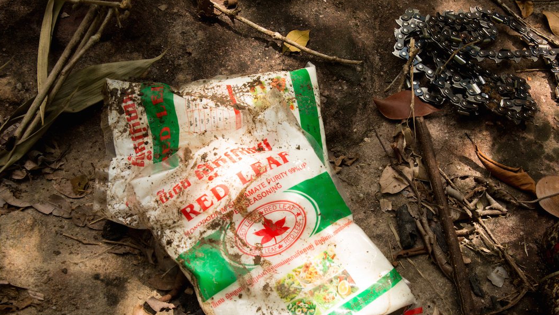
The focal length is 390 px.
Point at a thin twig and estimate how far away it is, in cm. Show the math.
Location: (282, 38)
Opposite edges: (210, 0), (361, 63)
Apparent size = sqrt((361 - 210)^2 + (63 - 0)^2) = 164 px
True size: about 15.2 cm
Depth = focal length * true size / apparent size = 390 * 15.2 / 164 = 36.1 cm
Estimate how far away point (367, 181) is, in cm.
36.7
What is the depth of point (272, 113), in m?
0.309
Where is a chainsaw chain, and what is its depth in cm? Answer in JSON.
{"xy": [480, 79], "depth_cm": 40.2}
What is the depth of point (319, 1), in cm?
39.9
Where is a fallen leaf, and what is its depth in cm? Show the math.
Location: (403, 106)
Opposite edges: (375, 104), (440, 110)
Apparent size = sqrt((440 - 375)^2 + (110 - 104)^2) = 65 px
True size: about 6.4 cm
Depth = focal length * true size / apparent size = 390 * 6.4 / 65 = 38.4 cm
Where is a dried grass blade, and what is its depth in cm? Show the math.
Location: (95, 81)
Opposite edges: (50, 107), (165, 52)
Apparent size = sqrt((165 - 50)^2 + (107 - 52)^2) = 127 px
True size: about 10.8 cm
Depth = focal length * true size / apparent size = 390 * 10.8 / 127 = 33.2 cm
